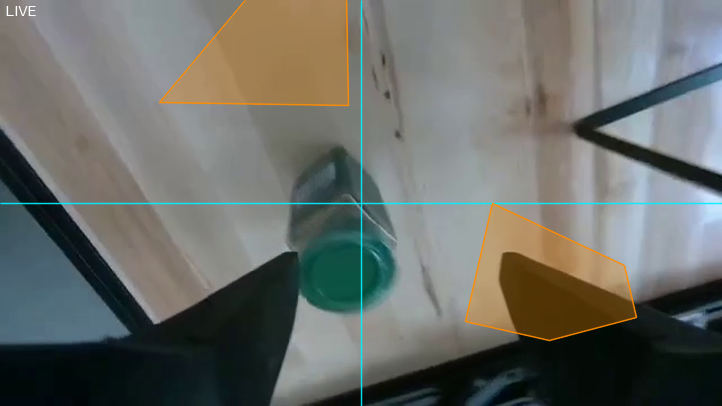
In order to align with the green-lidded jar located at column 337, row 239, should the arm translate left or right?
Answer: left
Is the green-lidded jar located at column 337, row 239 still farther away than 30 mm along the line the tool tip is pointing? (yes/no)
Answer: yes
